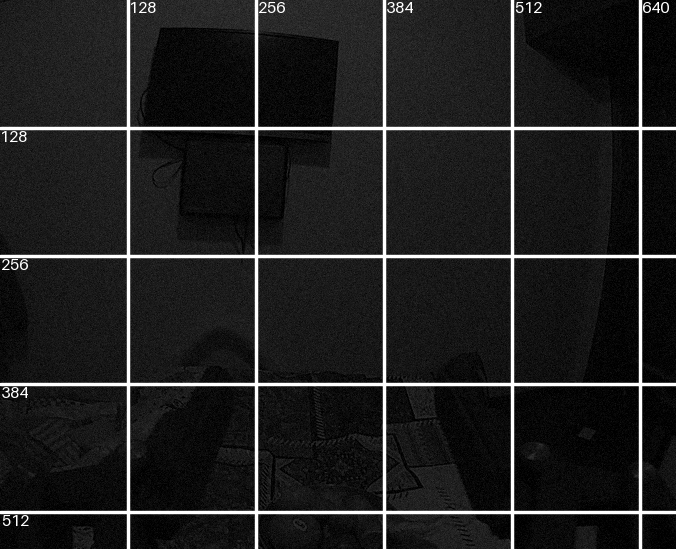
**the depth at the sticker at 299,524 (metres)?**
0.4 m

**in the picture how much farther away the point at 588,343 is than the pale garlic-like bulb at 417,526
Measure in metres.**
1.6 m

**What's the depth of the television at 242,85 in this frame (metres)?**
1.3 m

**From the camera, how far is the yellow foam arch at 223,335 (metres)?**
1.5 m

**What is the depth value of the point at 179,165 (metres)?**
1.4 m

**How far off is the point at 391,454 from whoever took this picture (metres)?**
0.7 m

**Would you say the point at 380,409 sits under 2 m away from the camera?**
yep

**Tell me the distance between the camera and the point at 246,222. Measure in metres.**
1.5 m

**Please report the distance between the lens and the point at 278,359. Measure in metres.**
1.6 m

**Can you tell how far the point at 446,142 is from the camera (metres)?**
1.6 m

